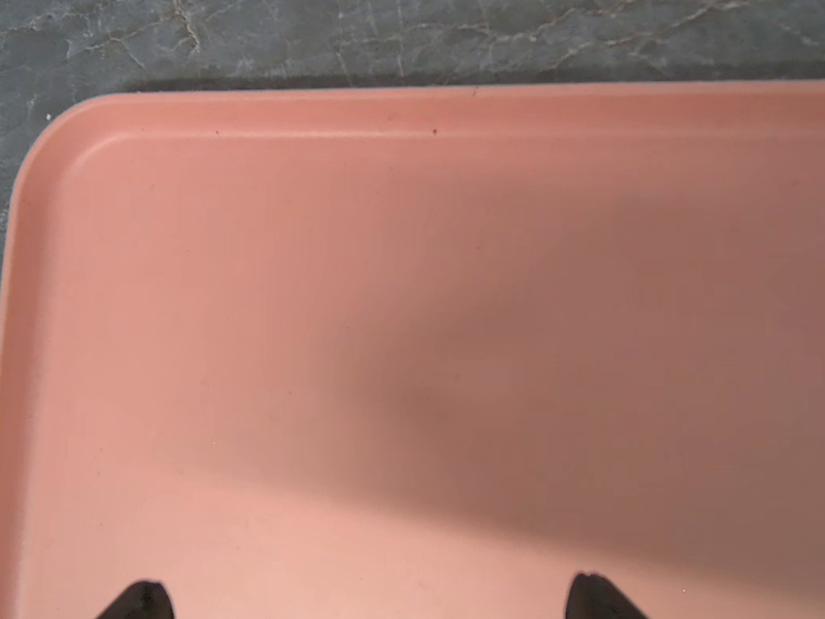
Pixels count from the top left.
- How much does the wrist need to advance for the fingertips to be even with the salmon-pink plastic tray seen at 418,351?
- 6.9 cm.
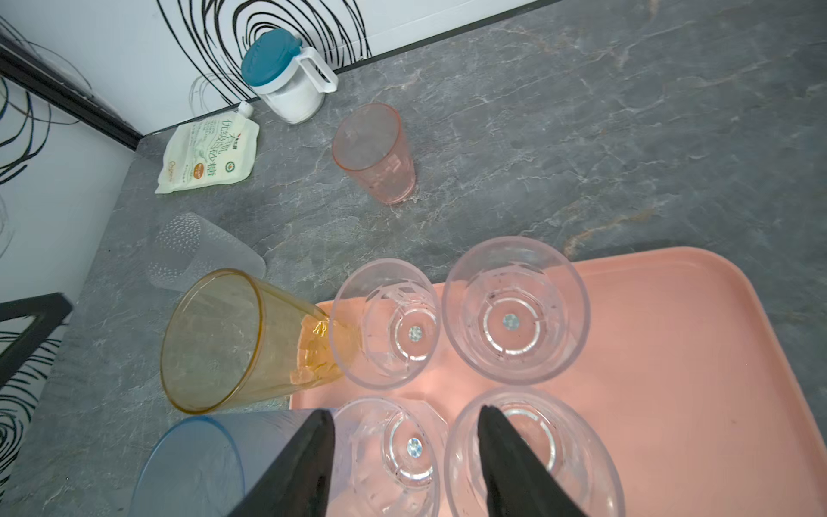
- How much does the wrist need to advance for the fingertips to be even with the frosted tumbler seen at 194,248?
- 19.8 cm.
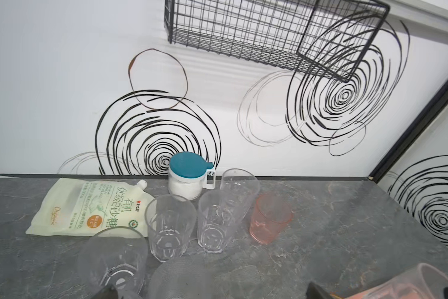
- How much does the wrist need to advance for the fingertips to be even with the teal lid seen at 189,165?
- 35.2 cm.
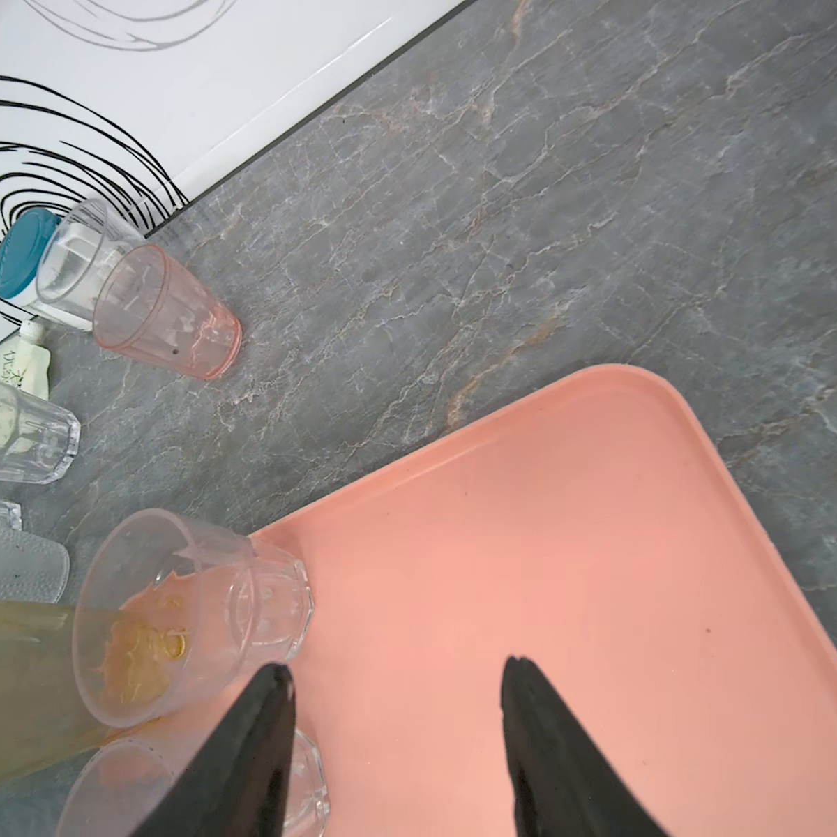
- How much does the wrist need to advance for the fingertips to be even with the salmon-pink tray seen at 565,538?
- 10.8 cm.
